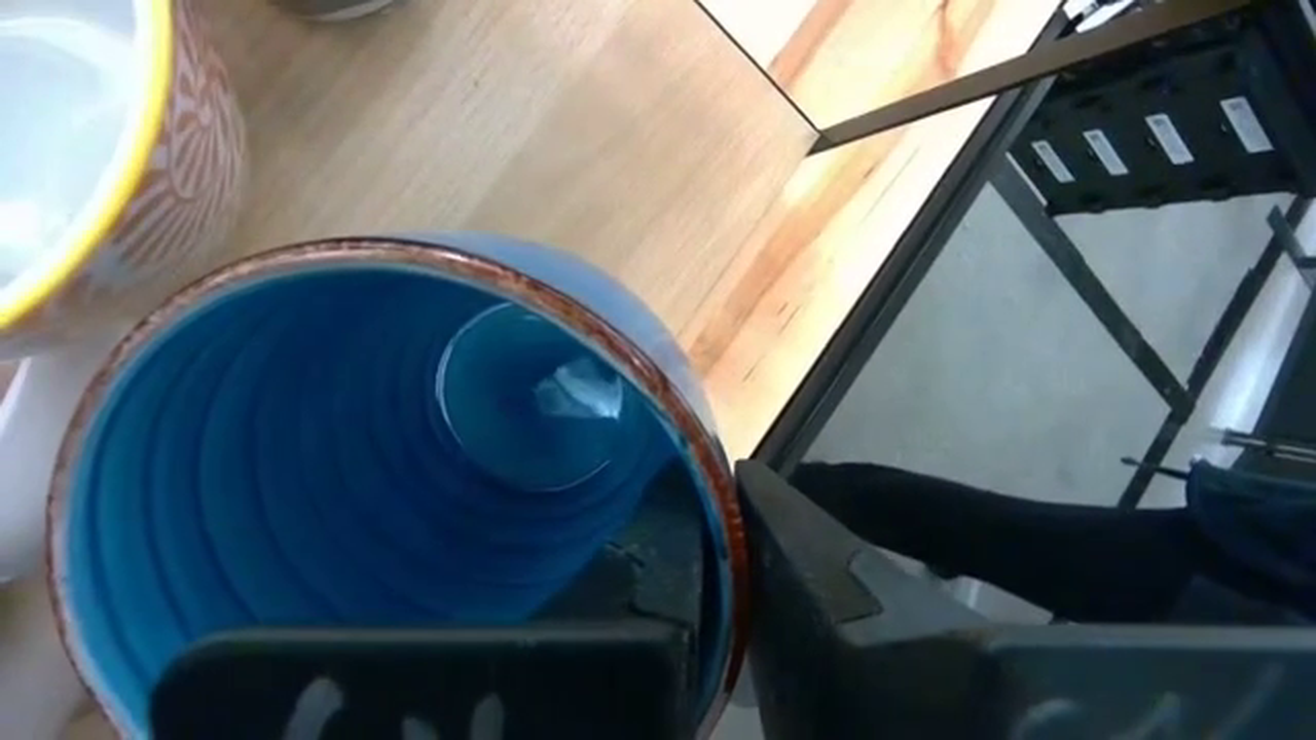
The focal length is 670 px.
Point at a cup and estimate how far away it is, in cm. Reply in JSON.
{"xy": [381, 424], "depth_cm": 13.9}
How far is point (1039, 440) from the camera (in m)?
1.497
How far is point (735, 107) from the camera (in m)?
0.211
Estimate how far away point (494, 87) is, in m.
0.185
